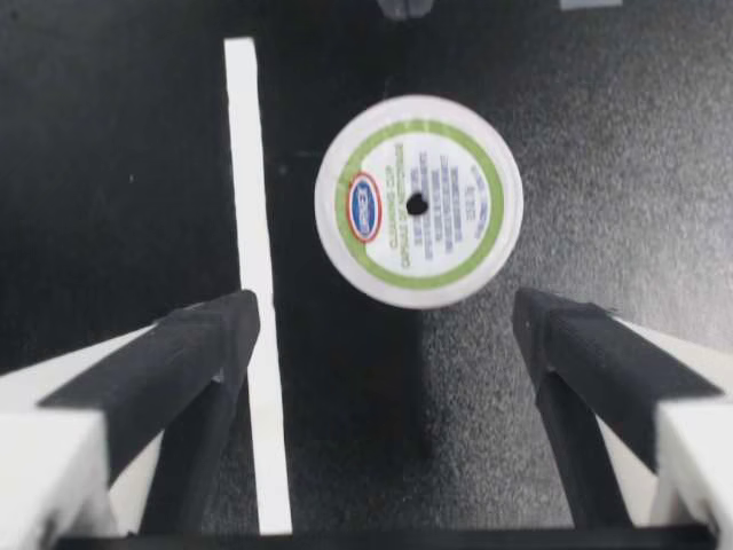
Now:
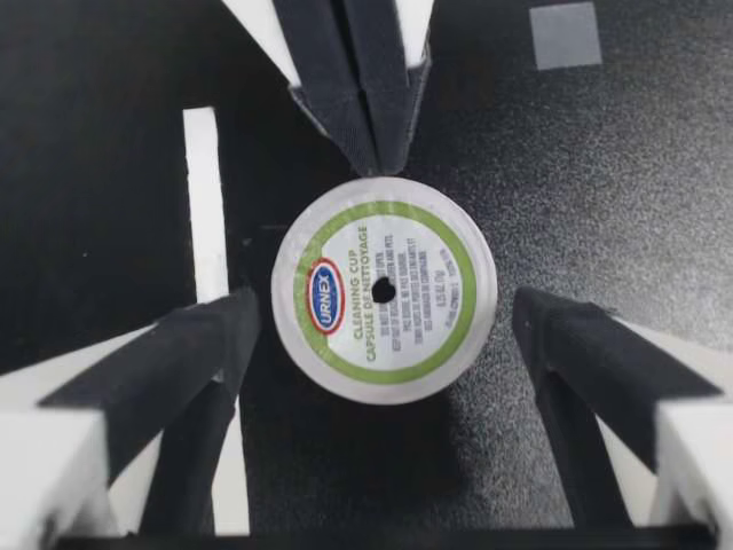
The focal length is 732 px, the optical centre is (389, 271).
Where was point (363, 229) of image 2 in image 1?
[400, 146]
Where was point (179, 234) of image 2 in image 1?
[219, 159]
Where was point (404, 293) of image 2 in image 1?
[437, 207]
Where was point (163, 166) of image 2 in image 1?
[204, 95]
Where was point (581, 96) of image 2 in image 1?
[601, 36]
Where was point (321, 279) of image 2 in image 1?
[360, 191]
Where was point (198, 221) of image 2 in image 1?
[238, 148]
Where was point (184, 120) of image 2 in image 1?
[225, 49]
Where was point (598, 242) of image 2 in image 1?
[613, 174]
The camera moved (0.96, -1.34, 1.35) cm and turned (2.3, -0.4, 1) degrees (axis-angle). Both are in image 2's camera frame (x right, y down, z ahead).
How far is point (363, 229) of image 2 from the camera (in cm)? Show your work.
Match in image 1: (400, 146)
Lens distortion: small
With the camera's turn undone = (400, 146) rotated by (-2.3, 0.4, -1) degrees = (403, 176)
Shift in y = 176 - 229 = -53 px
Pixels from centre = 176 - 271 = -95 px
Depth = (focal length × move down - pixels from centre × move ahead) / shift = (732 × (-1.34) - (-95) × 1.35) / (-53) = (-980.88 - (-128.25)) / (-53) = -852.63 / (-53) = 16.1 cm
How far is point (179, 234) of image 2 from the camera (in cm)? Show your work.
Match in image 1: (219, 159)
Lens distortion: small
With the camera's turn undone = (219, 159) rotated by (-2.3, 0.4, -1) degrees = (224, 192)
Shift in x = 224 - 179 = 45 px
Pixels from centre = 224 - 389 = -165 px
Depth = (focal length × move right - pixels from centre × move ahead) / shift = (732 × 0.96 - (-165) × 1.35) / 45 = (702.72 - (-222.75)) / 45 = 925.47 / 45 = 20.6 cm
